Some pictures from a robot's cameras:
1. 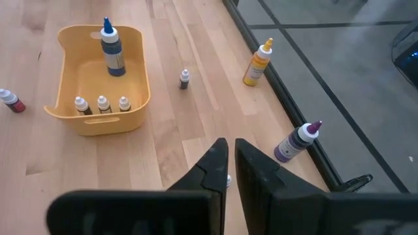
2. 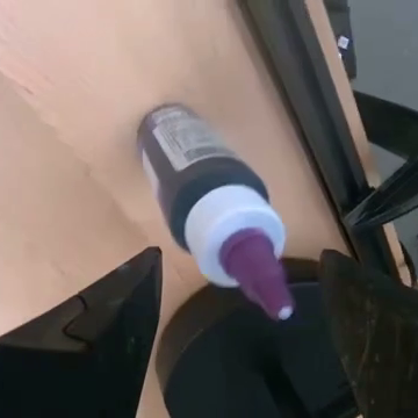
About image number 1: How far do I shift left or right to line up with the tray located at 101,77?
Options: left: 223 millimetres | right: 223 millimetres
left: 223 millimetres
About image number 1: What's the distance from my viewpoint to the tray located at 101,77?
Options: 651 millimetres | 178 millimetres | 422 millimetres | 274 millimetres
422 millimetres
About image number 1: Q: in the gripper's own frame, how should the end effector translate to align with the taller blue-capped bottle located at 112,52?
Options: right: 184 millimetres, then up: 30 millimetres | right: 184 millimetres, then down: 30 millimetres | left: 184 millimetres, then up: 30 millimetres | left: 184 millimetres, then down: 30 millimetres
left: 184 millimetres, then up: 30 millimetres
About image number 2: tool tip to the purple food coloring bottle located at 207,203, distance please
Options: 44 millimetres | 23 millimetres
23 millimetres
